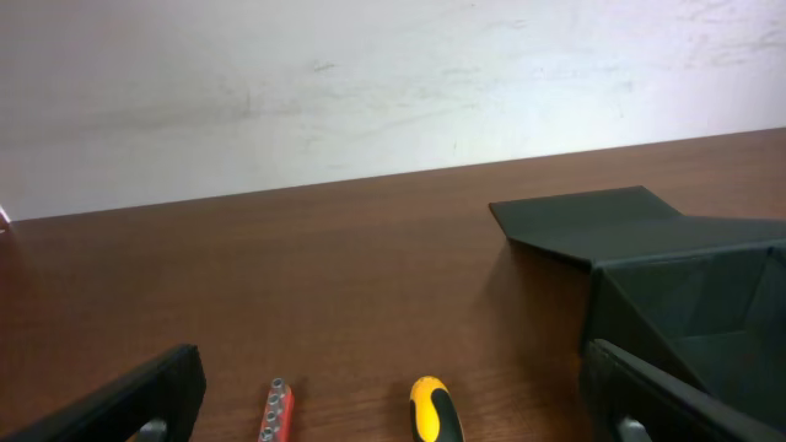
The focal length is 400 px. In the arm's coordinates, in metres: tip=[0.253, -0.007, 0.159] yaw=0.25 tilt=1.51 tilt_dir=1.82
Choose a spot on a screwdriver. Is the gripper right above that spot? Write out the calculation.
Screwdriver: pixel (432, 410)
Spot straight below the gripper: below the picture
Offset right in the picture: about 0.012 m
Offset up in the picture: about 0.087 m
Picture right, in the arm's axes = (cos(yaw), sin(yaw)) = (cos(0.25), sin(0.25)) = (0.969, 0.247)
Picture up, in the arm's axes = (-sin(yaw), cos(yaw)) = (-0.247, 0.969)
Move = offset right * picture right + offset up * picture up = 0.012 * (0.969, 0.247) + 0.087 * (-0.247, 0.969) = (-0.010, 0.087) m
New position = tip + move = (0.253, -0.007) + (-0.010, 0.087) = (0.243, 0.080) m
Distance to move = sqrt((-0.010)^2 + 0.087^2) = 0.088 m
Lined up (within 0.02 m)? 0.088 >= 0.02, so no
